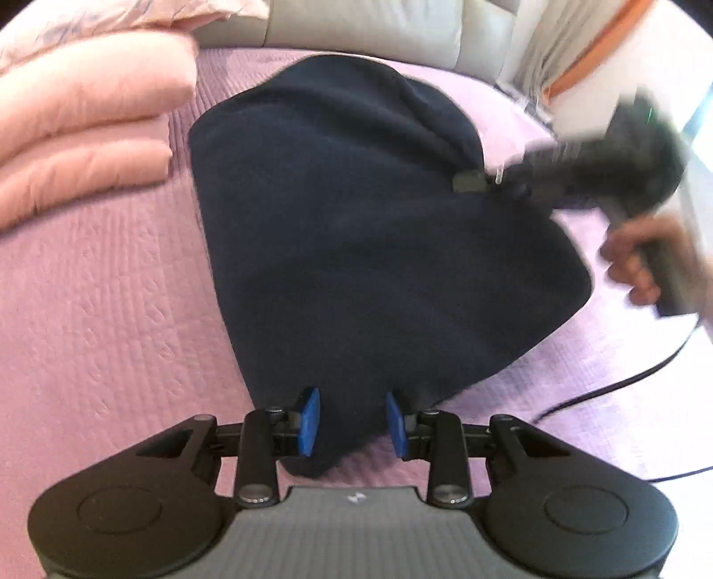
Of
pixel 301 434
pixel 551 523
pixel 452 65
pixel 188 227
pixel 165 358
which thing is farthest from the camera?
pixel 452 65

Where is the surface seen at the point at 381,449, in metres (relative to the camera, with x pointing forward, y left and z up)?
(0.221, -0.016, -0.111)

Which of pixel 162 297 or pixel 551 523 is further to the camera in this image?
pixel 162 297

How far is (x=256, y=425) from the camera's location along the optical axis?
3.33 inches

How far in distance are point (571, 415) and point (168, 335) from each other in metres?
0.398

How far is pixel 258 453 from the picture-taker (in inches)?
2.76

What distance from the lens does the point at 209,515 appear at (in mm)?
46

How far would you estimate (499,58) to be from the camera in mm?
863

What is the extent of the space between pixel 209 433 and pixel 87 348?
211 millimetres

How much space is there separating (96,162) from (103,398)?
25.1 centimetres

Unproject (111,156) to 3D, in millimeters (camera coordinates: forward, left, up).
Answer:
(253, 272, 155)

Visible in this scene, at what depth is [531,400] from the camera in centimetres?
27.7

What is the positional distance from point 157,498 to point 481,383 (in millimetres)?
274

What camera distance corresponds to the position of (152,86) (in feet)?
0.799

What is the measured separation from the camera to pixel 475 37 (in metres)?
0.774

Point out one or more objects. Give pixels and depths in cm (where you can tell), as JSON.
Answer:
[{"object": "dark navy garment", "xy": [356, 232]}, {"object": "purple quilted bedspread", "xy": [111, 311], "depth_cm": 21.7}]

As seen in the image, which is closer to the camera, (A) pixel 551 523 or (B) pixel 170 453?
(A) pixel 551 523

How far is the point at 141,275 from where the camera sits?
9.61 inches
